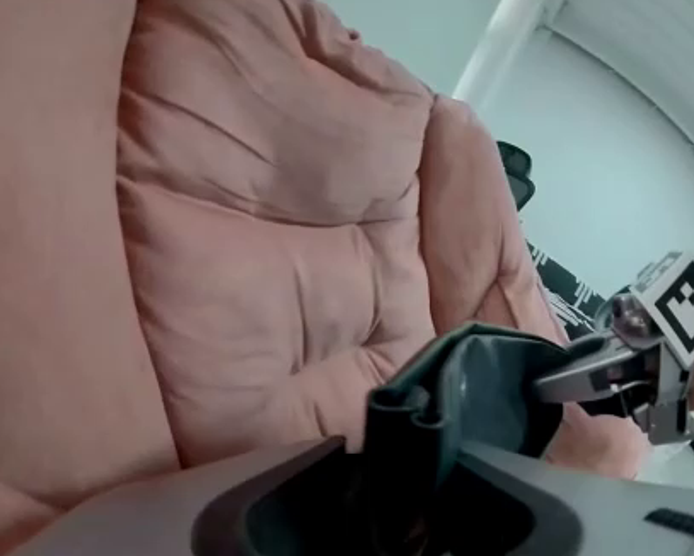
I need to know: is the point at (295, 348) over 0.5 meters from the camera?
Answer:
No
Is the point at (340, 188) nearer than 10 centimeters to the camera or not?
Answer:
No
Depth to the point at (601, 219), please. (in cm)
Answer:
188.2 centimeters
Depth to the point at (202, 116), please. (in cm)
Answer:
14.4 centimeters
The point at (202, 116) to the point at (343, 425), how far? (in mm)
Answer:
286 millimeters
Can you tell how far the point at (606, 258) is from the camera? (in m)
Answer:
1.943 meters
